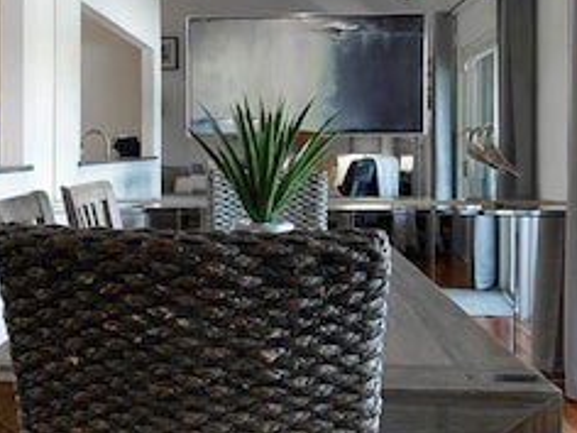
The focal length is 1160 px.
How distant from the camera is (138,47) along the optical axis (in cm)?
615

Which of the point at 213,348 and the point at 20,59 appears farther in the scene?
the point at 20,59

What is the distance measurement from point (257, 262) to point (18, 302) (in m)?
0.27

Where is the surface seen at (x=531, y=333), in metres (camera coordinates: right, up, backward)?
(1.17, -0.57, -5.81)

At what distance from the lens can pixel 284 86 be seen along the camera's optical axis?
6.13m

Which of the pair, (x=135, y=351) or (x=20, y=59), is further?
(x=20, y=59)

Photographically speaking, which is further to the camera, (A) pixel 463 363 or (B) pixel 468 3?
(B) pixel 468 3

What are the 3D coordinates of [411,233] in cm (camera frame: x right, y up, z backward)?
(61, -9, -595)

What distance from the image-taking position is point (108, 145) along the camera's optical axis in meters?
6.24

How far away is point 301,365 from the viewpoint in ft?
3.90

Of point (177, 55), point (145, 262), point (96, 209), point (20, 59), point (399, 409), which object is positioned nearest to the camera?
point (145, 262)

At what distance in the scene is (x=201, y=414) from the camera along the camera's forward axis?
47.0 inches

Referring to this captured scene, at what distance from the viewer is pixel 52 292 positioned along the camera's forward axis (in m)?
1.19

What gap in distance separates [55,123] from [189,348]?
185 inches

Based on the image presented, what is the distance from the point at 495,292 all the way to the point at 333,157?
3.43 feet

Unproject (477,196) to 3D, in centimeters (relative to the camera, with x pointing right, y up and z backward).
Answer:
(93, 9, -597)

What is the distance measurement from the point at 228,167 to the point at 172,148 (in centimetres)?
334

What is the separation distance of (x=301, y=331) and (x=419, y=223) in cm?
481

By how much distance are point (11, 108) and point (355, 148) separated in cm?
184

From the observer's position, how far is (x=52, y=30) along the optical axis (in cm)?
567

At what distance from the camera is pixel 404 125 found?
609cm

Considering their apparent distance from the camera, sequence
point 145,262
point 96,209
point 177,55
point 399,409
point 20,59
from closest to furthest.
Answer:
1. point 145,262
2. point 399,409
3. point 96,209
4. point 20,59
5. point 177,55

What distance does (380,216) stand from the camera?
5975 mm
